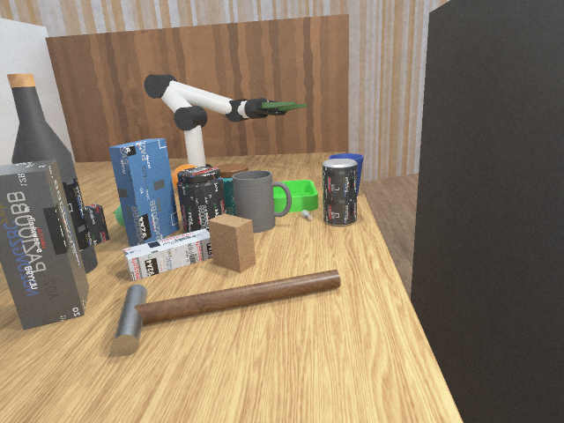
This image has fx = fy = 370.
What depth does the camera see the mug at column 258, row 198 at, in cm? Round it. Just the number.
69
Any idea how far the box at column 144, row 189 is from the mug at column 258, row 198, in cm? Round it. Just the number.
20
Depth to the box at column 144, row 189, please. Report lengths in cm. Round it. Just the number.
66
